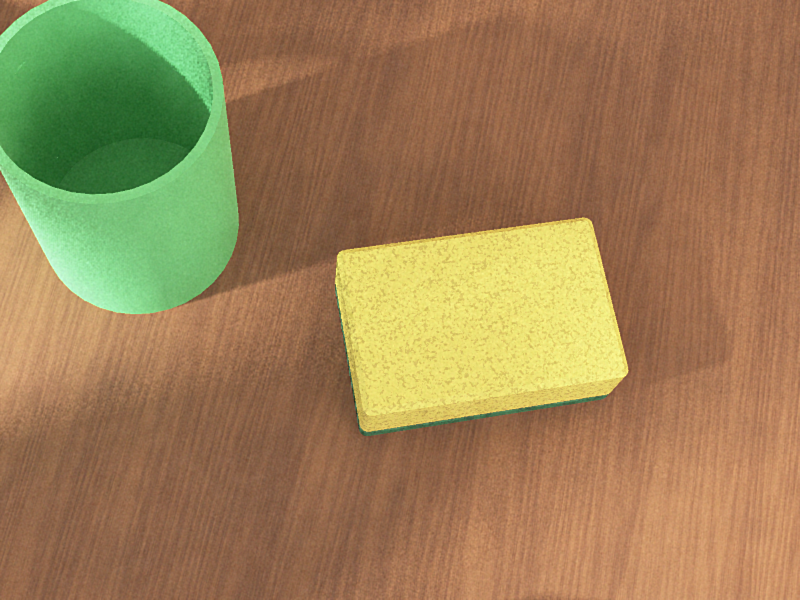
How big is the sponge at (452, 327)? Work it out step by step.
Physical size ≈ 9.3 cm
Opposite edges: (344, 344), (611, 303)
Apparent size = √((611 - 344)² + (344 - 303)²) = 270 px
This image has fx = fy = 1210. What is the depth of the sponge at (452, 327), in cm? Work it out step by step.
Depth = focal length × physical size / apparent size = 1210 × 9.3 / 270 = 41.7 cm
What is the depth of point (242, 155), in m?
0.46
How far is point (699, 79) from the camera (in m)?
0.49
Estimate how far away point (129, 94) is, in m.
0.42
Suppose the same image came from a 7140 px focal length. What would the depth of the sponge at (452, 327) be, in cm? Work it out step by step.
Depth = focal length × physical size / apparent size = 7140 × 9.3 / 270 = 245.9 cm
